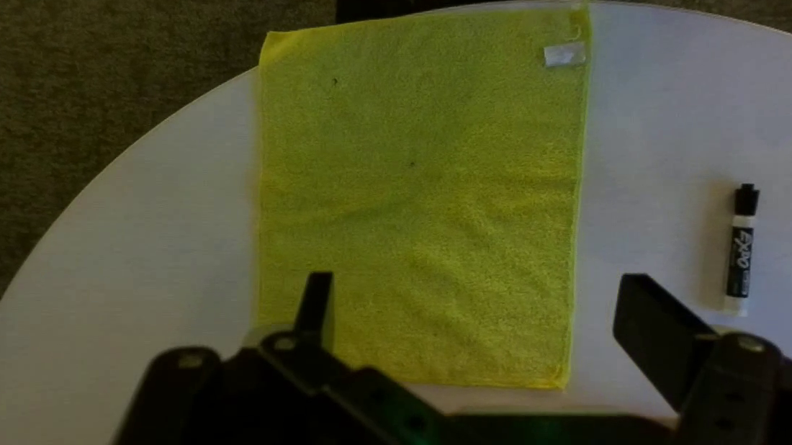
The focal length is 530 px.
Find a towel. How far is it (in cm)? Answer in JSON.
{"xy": [419, 171], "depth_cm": 52.5}
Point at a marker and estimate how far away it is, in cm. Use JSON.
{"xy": [741, 251], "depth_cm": 49.0}
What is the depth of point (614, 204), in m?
0.504
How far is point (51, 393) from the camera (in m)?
0.615
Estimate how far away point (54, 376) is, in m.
0.613
